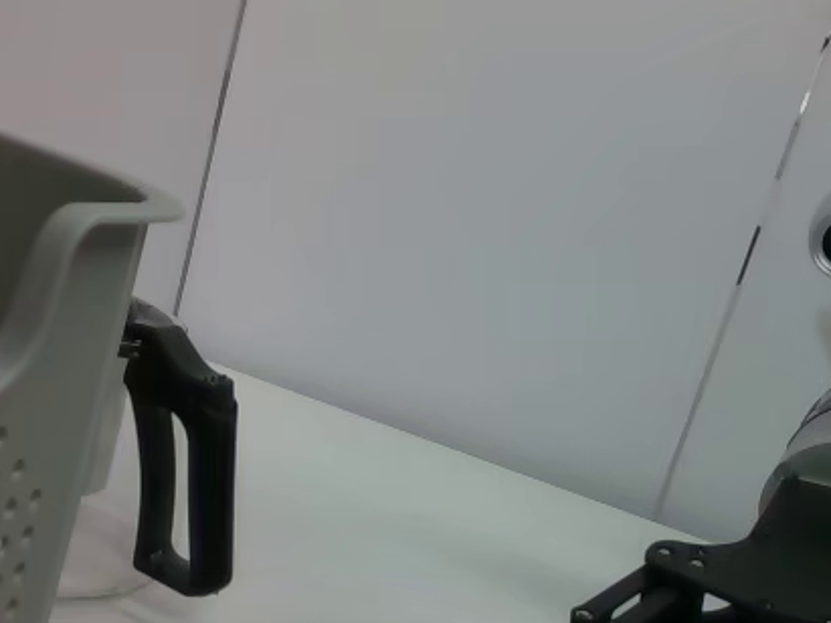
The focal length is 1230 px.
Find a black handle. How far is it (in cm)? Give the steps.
Pixel: (170, 383)
Endpoints: (176, 324), (192, 594)
Span in pixels = sqrt((192 - 176)^2 + (594 - 324)^2) = 270 px
Real span ≈ 11.1 cm
Distance from the camera = focal length * real span / span in pixels = 1230 * 11.1 / 270 = 50.6 cm
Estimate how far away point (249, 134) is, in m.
0.884
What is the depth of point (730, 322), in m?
0.849
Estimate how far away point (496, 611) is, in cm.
64.4
